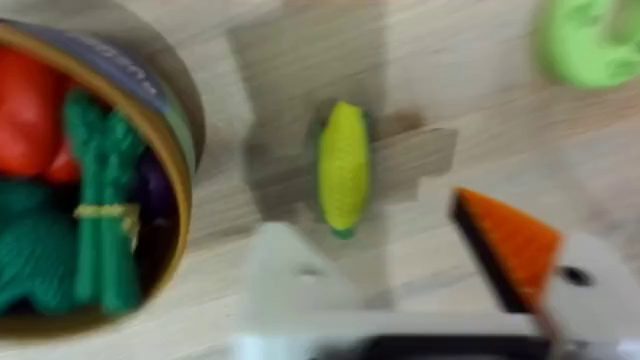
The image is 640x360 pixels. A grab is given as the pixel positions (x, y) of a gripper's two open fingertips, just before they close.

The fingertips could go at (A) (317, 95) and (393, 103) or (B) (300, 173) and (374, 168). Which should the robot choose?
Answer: B

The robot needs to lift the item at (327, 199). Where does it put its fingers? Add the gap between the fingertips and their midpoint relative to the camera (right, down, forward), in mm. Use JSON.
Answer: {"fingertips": [[299, 171], [375, 166]], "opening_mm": 53, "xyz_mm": [14, -10, 251]}

